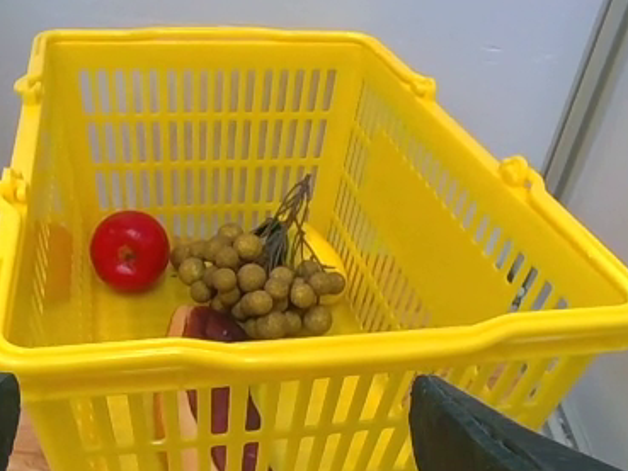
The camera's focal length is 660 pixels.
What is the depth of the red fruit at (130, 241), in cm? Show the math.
Real size ≈ 7.9 cm
Endpoints: (130, 211), (130, 291)
Apparent size = 291 - 211 = 80 px
Distance = focal length · real size / apparent size = 660 · 7.9 / 80 = 65.2 cm
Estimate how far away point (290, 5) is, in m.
0.650
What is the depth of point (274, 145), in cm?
68.1
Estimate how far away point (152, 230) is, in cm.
65.0
